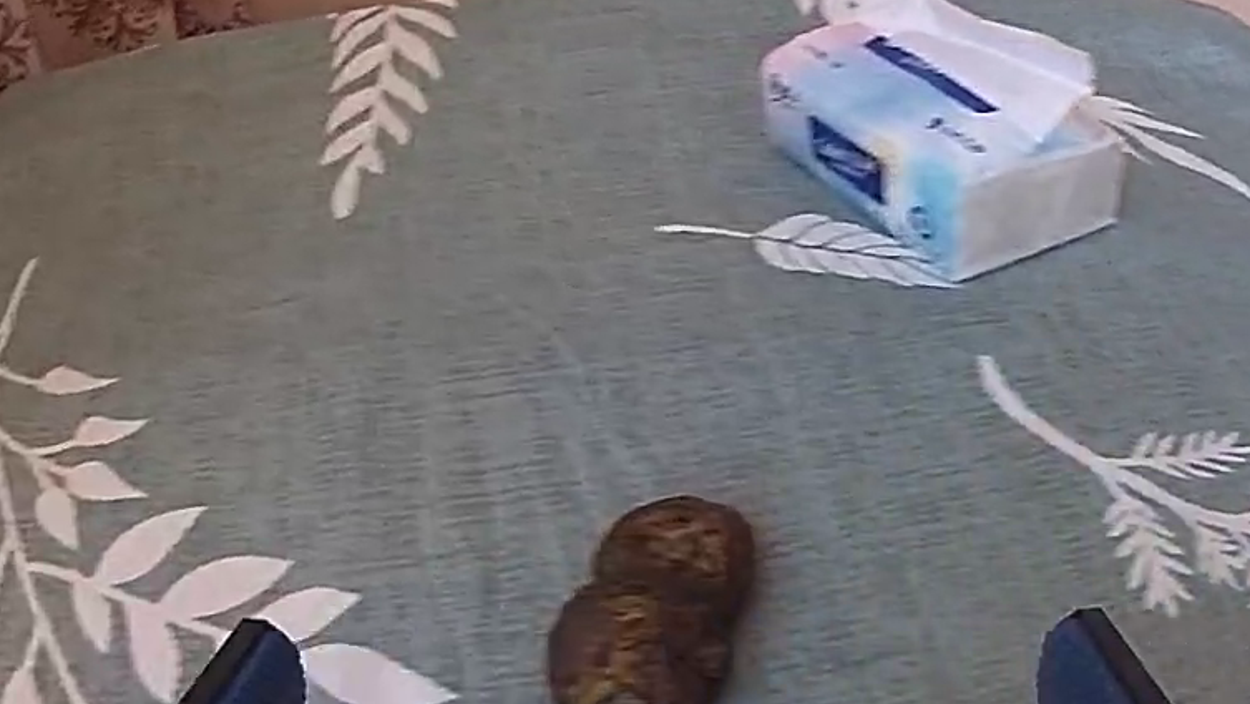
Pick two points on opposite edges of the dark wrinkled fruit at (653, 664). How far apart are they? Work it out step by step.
Physical size ≈ 4.0 cm
Endpoints: (548, 664), (729, 664)
Apparent size = 729 - 548 = 181 px
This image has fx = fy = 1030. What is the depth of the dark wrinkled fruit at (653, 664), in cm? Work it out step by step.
Depth = focal length × physical size / apparent size = 1030 × 4.0 / 181 = 22.8 cm
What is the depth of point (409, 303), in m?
0.35
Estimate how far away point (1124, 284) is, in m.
0.35
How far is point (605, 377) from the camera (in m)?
0.32
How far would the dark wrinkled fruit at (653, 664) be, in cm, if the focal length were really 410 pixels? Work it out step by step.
Depth = focal length × physical size / apparent size = 410 × 4.0 / 181 = 9.1 cm
